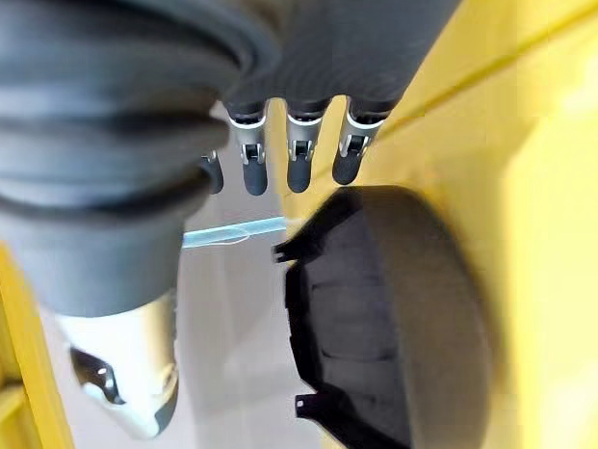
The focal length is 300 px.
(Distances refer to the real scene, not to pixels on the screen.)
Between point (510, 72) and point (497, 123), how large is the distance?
0.087 ft

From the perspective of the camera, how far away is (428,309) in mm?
197

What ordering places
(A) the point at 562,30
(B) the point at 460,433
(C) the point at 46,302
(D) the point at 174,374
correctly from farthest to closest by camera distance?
1. (B) the point at 460,433
2. (A) the point at 562,30
3. (D) the point at 174,374
4. (C) the point at 46,302

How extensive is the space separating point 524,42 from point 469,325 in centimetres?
16.4

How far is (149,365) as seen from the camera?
7.7 cm

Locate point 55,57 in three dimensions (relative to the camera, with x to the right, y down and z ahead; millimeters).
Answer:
(-32, -22, 39)

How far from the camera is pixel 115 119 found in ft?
0.152

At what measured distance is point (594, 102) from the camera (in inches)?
5.53

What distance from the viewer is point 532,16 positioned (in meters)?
0.158

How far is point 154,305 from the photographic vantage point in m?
0.069

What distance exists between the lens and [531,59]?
16.3cm

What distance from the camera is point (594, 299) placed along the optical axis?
151mm

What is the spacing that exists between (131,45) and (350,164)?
0.481 feet

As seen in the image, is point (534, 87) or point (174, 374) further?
point (534, 87)

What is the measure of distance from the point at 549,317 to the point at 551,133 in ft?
0.325

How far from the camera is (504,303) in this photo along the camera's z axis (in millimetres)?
196

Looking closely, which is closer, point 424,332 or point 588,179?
point 588,179

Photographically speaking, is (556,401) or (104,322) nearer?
(104,322)

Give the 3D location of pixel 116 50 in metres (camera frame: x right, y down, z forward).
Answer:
(-0.025, -0.023, 0.041)

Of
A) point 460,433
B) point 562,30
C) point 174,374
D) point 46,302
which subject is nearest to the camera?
point 46,302

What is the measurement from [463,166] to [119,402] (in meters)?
0.225

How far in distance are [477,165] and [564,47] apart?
7.0 cm

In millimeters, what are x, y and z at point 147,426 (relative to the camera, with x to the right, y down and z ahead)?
(-46, 61, 88)
